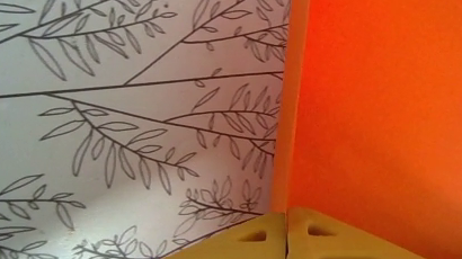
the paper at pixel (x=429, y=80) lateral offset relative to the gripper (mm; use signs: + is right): 33
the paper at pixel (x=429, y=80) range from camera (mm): 102
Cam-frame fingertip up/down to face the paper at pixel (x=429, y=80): up
